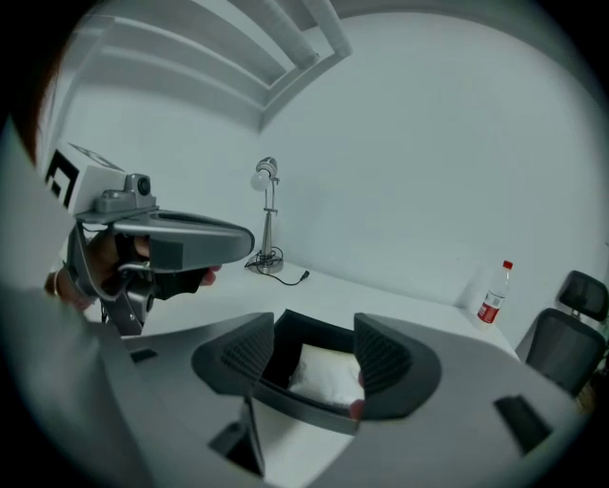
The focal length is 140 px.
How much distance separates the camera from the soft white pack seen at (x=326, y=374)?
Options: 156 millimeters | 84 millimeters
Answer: 156 millimeters
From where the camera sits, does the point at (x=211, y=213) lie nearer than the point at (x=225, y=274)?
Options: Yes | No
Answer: No
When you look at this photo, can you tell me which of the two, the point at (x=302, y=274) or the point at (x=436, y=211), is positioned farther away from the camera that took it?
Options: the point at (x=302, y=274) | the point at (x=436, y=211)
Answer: the point at (x=302, y=274)
